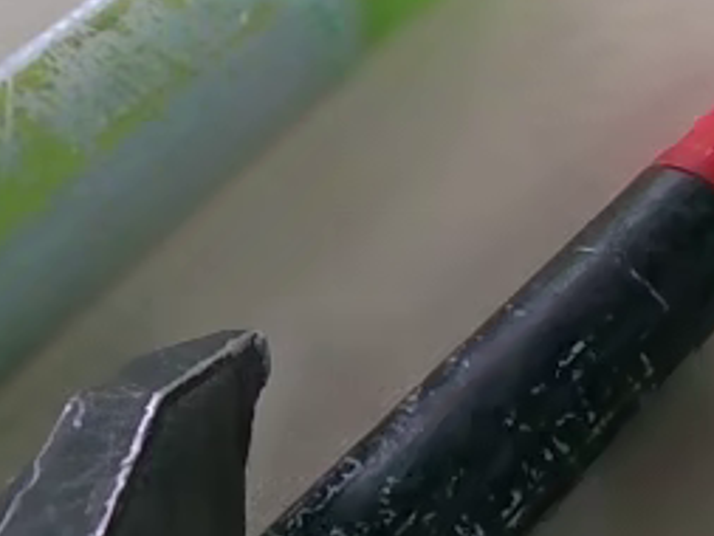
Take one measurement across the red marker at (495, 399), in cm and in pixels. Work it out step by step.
True size ≈ 1.7 cm
Opposite edges: (450, 358), (579, 476)
Apparent size = √((579 - 450)² + (476 - 358)²) = 175 px
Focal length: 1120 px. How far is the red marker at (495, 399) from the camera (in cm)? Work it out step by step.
Distance from the camera = focal length · true size / apparent size = 1120 · 1.7 / 175 = 10.9 cm
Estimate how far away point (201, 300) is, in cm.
12.0
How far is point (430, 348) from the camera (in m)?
0.122
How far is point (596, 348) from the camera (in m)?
0.112
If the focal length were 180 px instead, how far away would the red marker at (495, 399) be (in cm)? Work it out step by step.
Distance from the camera = focal length · true size / apparent size = 180 · 1.7 / 175 = 1.7 cm
